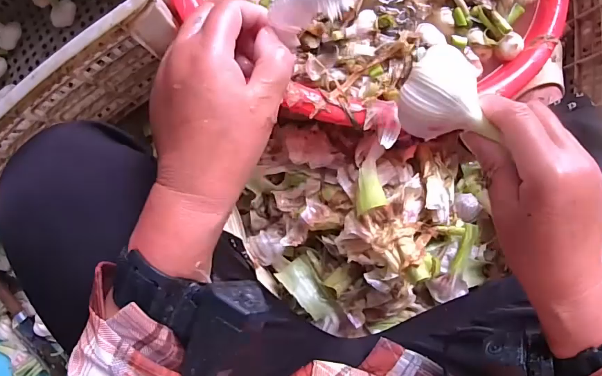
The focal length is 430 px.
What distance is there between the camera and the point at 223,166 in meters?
0.232

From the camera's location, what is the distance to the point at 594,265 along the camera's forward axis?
0.692ft

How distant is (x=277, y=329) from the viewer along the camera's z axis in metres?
0.373

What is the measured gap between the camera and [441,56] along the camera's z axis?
23.8cm

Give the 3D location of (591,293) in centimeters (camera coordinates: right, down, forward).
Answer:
(17.3, 6.4, 20.8)

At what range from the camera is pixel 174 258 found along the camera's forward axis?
230 millimetres

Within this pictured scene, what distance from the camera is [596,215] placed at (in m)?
0.210

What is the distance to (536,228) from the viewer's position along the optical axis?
0.211 metres

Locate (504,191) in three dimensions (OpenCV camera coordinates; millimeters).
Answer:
(123, 2, 239)

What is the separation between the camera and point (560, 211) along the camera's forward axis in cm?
20.1

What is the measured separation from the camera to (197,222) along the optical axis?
0.232 metres

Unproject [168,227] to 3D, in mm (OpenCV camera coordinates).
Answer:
(-75, 22, 231)
